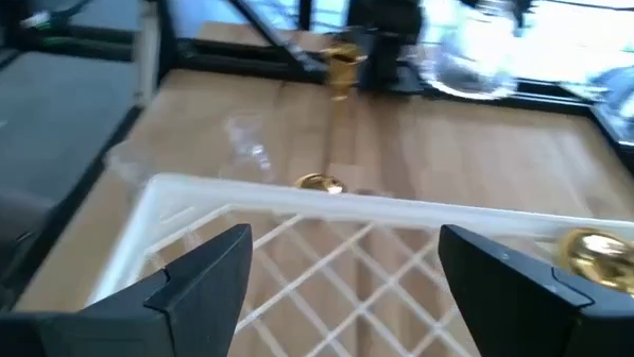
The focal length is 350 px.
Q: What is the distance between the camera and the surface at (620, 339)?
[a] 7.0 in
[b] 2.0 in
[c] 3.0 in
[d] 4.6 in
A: [b]
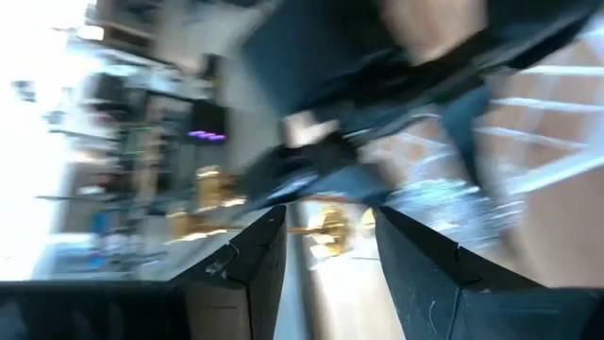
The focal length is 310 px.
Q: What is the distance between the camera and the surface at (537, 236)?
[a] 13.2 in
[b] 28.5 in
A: [a]
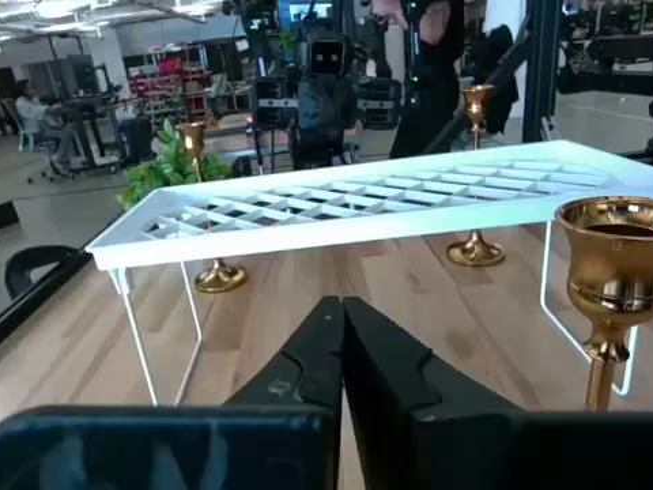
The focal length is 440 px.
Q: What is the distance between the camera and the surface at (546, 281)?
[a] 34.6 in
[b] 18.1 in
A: [b]
